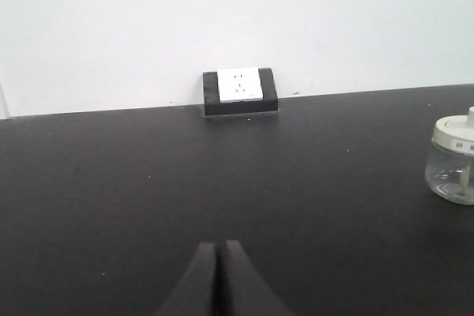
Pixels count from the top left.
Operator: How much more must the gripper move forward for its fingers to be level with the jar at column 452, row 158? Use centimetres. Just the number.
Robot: 27.4
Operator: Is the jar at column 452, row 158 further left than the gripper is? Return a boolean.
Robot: false
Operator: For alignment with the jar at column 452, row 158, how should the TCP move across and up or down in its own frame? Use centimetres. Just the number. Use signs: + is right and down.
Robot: 24.8, 6.5
